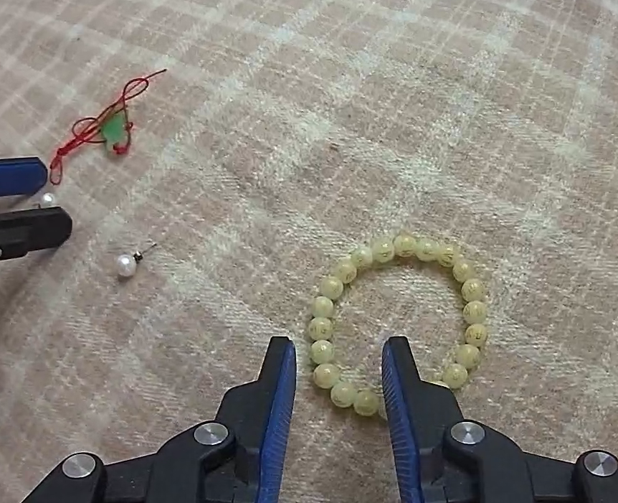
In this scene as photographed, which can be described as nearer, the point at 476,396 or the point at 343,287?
the point at 476,396

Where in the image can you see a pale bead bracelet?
(397, 326)

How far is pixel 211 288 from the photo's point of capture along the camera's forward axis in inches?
6.08

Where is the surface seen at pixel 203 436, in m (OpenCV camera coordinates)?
(-0.020, 0.035, 0.077)

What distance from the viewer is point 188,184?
172 millimetres

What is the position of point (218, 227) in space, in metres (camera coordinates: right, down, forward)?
(-0.034, -0.009, 0.163)

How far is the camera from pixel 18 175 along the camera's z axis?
17.7cm

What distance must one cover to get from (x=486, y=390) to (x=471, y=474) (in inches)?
2.46

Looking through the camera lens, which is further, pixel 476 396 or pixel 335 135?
pixel 335 135

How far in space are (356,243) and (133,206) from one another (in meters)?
0.093

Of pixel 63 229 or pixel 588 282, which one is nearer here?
pixel 588 282

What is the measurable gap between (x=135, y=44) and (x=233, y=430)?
0.218m

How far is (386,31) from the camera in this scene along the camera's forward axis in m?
0.189

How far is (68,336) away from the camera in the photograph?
156 mm

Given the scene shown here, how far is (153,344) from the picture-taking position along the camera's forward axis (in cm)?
15.0

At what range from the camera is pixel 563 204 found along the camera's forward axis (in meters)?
0.144

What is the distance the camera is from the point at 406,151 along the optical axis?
0.163 meters

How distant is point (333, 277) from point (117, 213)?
3.79 inches
